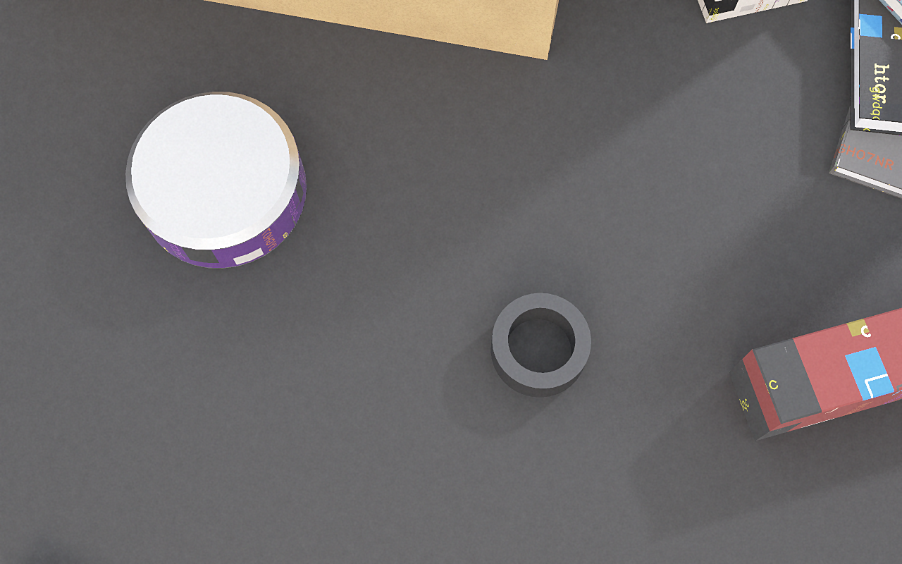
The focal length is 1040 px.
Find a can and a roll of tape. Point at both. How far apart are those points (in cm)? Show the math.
Can: pixel (216, 179), depth ~ 50.4 cm
Roll of tape: pixel (552, 314), depth ~ 50.4 cm
Gap in the image plane ~ 17.5 cm
Depth gap = 50.4 - 50.4 = 0.0 cm
Total distance = sqrt(gap in the image plane**2 + depth gap**2) = sqrt(17.5**2 + 0.0**2) = 17.5 cm
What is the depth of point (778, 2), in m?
0.568
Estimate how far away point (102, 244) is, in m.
0.531
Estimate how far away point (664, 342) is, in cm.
51.3
